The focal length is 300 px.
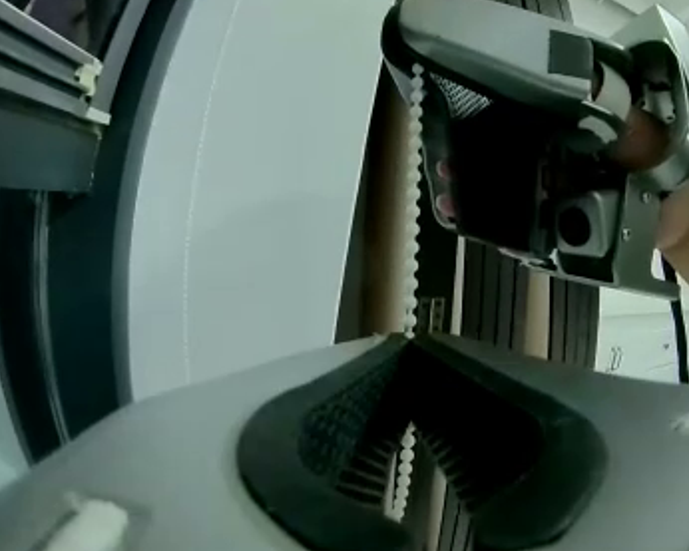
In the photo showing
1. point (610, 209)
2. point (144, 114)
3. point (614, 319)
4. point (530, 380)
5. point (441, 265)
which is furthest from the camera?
point (614, 319)

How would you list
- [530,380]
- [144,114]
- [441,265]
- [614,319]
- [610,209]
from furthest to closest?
1. [614,319]
2. [441,265]
3. [144,114]
4. [610,209]
5. [530,380]

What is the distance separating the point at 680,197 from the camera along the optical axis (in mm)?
90

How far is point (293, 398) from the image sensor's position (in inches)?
3.08

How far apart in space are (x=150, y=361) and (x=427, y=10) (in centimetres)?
43.1

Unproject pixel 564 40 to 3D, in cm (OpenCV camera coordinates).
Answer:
(7.8, -8.1, 6.7)

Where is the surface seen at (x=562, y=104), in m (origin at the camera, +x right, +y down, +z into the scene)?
(0.079, -0.060, 0.079)

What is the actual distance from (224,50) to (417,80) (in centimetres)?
29.8

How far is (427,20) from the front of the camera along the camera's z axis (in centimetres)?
7.3

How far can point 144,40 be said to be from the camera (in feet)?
0.79

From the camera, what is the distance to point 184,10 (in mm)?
248

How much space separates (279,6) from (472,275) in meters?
0.49

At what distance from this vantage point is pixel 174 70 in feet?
0.90

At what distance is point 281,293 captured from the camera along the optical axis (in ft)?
1.09

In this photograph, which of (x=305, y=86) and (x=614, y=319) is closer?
(x=305, y=86)

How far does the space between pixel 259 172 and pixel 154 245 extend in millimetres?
147

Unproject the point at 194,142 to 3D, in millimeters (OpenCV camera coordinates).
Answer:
(-169, -135, 296)

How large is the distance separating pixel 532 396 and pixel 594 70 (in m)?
0.12

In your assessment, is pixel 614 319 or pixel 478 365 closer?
pixel 478 365

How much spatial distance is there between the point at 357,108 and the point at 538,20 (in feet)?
0.80

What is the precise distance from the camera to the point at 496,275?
0.49 metres

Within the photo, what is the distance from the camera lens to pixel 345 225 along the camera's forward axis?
315mm

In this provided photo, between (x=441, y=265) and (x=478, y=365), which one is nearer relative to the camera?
(x=478, y=365)
